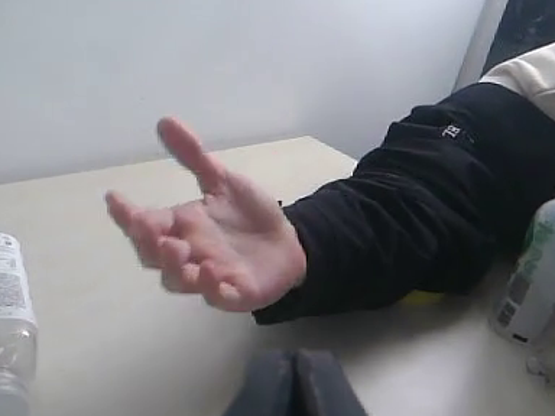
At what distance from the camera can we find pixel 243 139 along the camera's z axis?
3.468ft

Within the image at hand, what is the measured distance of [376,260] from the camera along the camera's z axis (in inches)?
23.64

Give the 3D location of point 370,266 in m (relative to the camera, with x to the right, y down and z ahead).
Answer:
(0.079, 0.049, 0.596)

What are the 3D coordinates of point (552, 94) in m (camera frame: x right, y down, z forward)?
(0.296, -0.122, 0.764)

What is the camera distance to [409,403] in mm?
593

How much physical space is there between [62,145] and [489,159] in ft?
1.54

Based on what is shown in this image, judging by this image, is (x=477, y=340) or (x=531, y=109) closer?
(x=477, y=340)

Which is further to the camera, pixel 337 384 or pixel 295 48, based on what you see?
pixel 295 48

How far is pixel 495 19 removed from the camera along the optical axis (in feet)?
5.14

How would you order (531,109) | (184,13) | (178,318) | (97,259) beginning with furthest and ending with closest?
(184,13) → (531,109) → (97,259) → (178,318)

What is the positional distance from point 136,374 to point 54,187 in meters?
0.31

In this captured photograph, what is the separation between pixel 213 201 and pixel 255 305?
0.07 metres

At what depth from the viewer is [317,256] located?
1.768 feet

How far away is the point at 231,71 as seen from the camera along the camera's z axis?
0.96 meters

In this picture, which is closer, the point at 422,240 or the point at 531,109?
the point at 422,240

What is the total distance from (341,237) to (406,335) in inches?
6.81

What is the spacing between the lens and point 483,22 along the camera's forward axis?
157.1 cm

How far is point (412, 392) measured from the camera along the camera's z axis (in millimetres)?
609

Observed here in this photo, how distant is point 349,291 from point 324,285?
4.4 centimetres

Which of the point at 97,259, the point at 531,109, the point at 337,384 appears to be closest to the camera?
the point at 337,384

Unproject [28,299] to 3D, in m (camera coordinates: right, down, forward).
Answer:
(-0.173, 0.064, 0.501)

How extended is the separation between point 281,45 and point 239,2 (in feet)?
0.41

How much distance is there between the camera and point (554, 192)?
748mm
